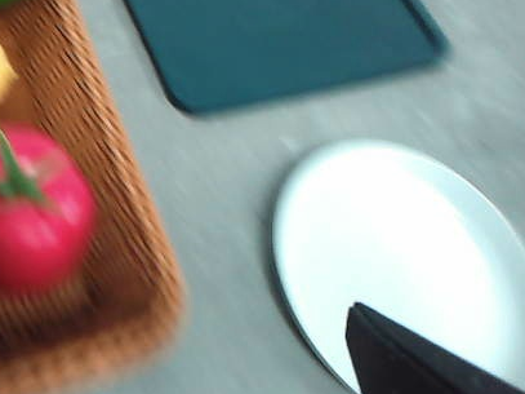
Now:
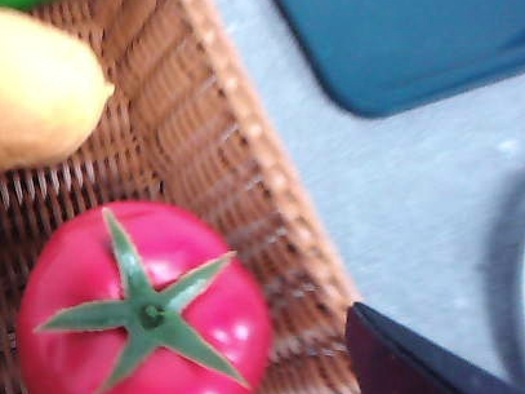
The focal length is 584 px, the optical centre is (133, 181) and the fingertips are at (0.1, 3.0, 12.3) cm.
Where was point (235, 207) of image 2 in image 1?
[87, 151]
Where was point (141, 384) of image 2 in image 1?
[9, 219]
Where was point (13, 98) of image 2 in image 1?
out of view
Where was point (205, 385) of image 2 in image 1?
[47, 223]
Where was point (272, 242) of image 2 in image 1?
[106, 169]
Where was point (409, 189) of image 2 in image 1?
[217, 163]
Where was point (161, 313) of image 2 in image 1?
[23, 182]
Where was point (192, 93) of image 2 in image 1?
[67, 81]
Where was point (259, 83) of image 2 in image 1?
[125, 89]
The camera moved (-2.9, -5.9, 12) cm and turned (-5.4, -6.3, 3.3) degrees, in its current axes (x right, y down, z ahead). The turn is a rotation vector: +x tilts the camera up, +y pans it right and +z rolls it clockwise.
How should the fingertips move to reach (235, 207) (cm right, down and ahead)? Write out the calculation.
In image 1: (87, 151)
Lens distortion: small
Without the rotation = (87, 151) rotated by (5.4, 6.3, -3.3) degrees = (148, 96)
Disparity in y = 96 − 207 = -111 px
Pixels from centre = 96 − 181 = -85 px
Depth = (focal length × move down − pixels from centre × move ahead) / disparity = (584 × (-5.9) − (-85) × 12) / (-111) = (-3445.6 − (-1020)) / (-111) = -2425.6 / (-111) = 21.9 cm
Right of the camera = (x − centre x) × depth / focal length = (235 − 133) × 21.9 / 584 = 3.8 cm
Down from the camera = (y − centre y) × depth / focal length = (207 − 181) × 21.9 / 584 = 1.0 cm
Offset = (right, down, depth) − fingertips = (3.8, 1.0, 21.9) − (0.1, 3.0, 12.3) = (3.7, -2.0, 9.6) cm
Between the fingers? no
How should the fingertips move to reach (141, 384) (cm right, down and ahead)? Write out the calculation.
In image 1: (9, 219)
Lens distortion: small
Without the rotation = (9, 219) rotated by (5.4, 6.3, -3.3) degrees = (76, 169)
Disparity in y = 169 − 384 = -215 px
Pixels from centre = 169 − 181 = -12 px
Depth = (focal length × move down − pixels from centre × move ahead) / disparity = (584 × (-5.9) − (-12) × 12) / (-215) = (-3445.6 − (-144)) / (-215) = -3301.6 / (-215) = 15.4 cm
Right of the camera = (x − centre x) × depth / focal length = (141 − 133) × 15.4 / 584 = 0.2 cm
Down from the camera = (y − centre y) × depth / focal length = (384 − 181) × 15.4 / 584 = 5.4 cm
Offset = (right, down, depth) − fingertips = (0.2, 5.4, 15.4) − (0.1, 3.0, 12.3) = (0.1, 2.4, 3.1) cm
Between the fingers? no
